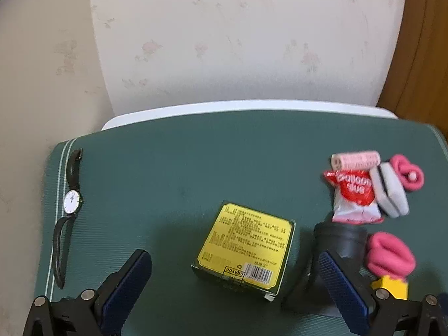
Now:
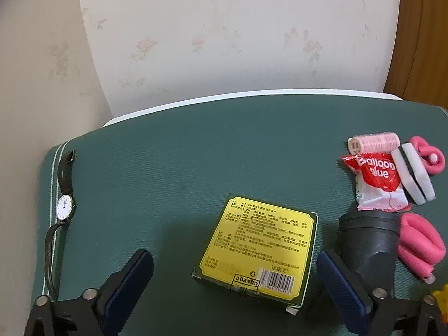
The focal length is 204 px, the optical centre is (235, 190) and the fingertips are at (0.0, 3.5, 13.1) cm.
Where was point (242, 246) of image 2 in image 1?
[232, 245]
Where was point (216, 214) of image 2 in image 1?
[211, 217]
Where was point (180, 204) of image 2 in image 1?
[180, 207]
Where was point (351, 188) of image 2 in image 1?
[329, 199]
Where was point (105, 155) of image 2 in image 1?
[111, 157]
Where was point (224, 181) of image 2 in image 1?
[218, 188]
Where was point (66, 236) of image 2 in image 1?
[72, 229]
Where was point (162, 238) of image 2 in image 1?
[162, 237]
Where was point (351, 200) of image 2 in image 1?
[329, 210]
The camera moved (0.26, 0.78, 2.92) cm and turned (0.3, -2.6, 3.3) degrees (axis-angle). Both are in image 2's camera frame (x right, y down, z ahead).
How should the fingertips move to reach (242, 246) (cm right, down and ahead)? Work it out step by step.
Same point in image 1: (232, 245)
Lens distortion: small
With the camera's turn undone = (232, 245) rotated by (-0.3, 2.6, -3.3) degrees = (244, 246)
Shift in x = 244 − 242 = 2 px, too small to triangulate
Estimated depth ≈ 11.6 cm
Right of the camera = (x − centre x) × depth ÷ focal length = (242 − 235) × 11.6 ÷ 204 = 0.4 cm
Down from the camera = (y − centre y) × depth ÷ focal length = (246 − 190) × 11.6 ÷ 204 = 3.2 cm
From the fingertips = (right, down, depth) − fingertips = (0.4, 3.2, 11.6) − (0.0, 3.5, 13.1) = (0.4, -0.3, -1.5) cm
Would the fingertips close on that exact spot? yes
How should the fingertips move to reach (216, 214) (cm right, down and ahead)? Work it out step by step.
Same point in image 1: (211, 217)
Lens distortion: small
With the camera's turn undone = (211, 217) rotated by (-0.3, 2.6, -3.3) degrees = (222, 219)
Shift in x = 222 − 216 = 6 px, too small to triangulate
Estimated depth ≈ 16.6 cm
Right of the camera = (x − centre x) × depth ÷ focal length = (216 − 235) × 16.6 ÷ 204 = -1.5 cm
Down from the camera = (y − centre y) × depth ÷ focal length = (214 − 190) × 16.6 ÷ 204 = 2.0 cm
From the fingertips = (right, down, depth) − fingertips = (-1.5, 2.0, 16.6) − (0.0, 3.5, 13.1) = (-1.5, -1.5, 3.5) cm
Would the fingertips close on that exact spot? no
